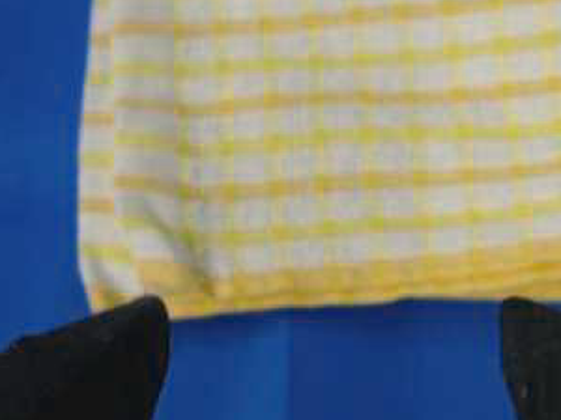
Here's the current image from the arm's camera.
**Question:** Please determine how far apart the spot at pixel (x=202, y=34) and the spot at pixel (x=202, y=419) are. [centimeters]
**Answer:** 11.4 centimeters

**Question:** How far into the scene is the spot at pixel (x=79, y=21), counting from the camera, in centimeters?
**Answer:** 38.5 centimeters

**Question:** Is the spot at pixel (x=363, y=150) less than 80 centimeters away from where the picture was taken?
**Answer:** yes

